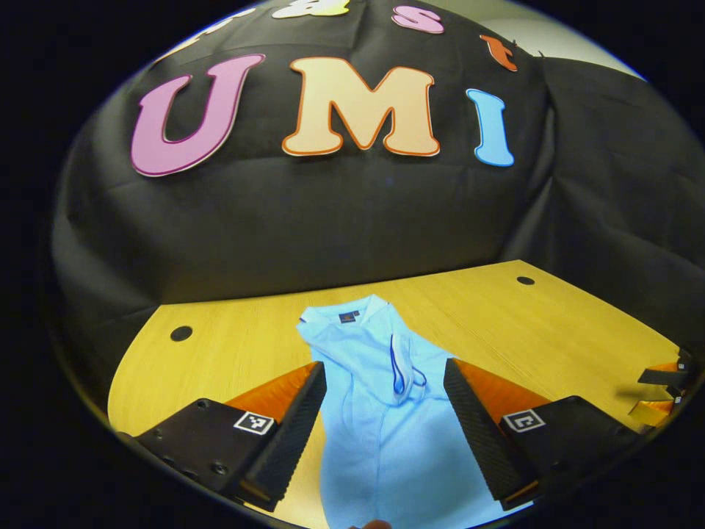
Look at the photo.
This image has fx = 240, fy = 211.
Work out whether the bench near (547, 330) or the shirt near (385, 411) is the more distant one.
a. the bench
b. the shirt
a

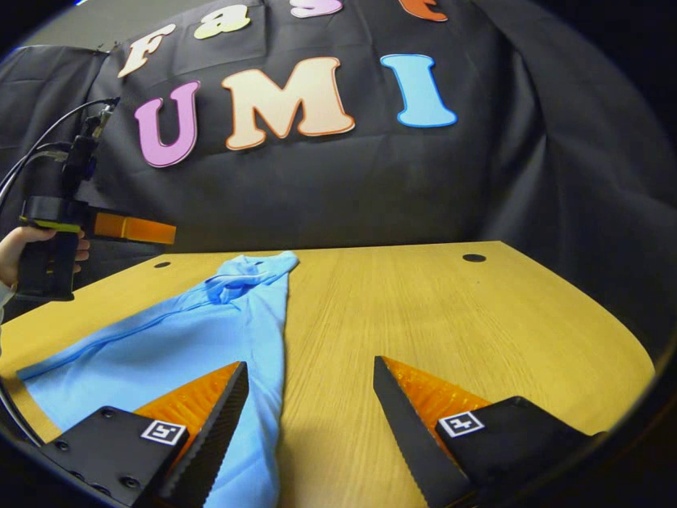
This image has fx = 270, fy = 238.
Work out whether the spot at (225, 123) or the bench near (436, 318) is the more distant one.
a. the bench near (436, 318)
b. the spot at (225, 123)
b

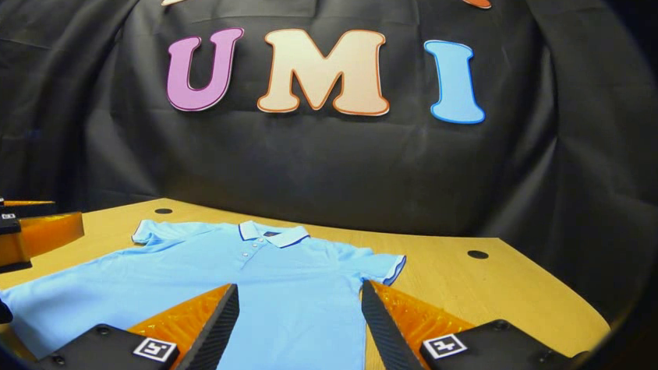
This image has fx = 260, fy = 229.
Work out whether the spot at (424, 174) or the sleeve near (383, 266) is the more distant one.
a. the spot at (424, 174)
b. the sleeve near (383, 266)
a

